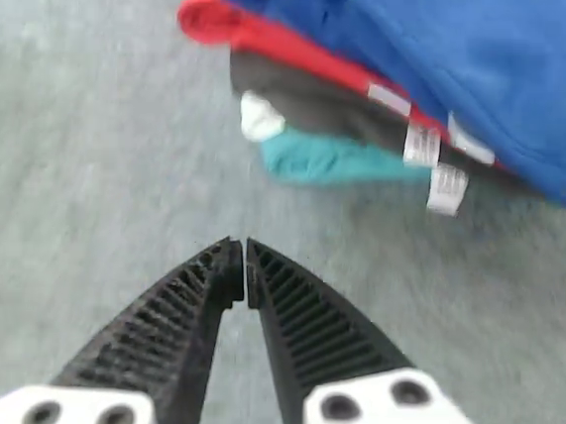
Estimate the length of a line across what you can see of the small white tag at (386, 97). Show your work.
Actual span ≈ 1.6 cm
Edges: (368, 88), (410, 109)
Span in the image = √((410 - 368)² + (109 - 88)²) = 47 px
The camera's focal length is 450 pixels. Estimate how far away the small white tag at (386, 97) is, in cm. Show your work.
Depth = focal length × actual span / span in the image = 450 × 1.6 / 47 = 15.3 cm
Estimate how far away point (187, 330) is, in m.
0.095
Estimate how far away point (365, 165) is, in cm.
19.5
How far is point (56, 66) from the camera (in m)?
0.215
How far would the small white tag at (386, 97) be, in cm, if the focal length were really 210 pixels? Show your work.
Depth = focal length × actual span / span in the image = 210 × 1.6 / 47 = 7.1 cm
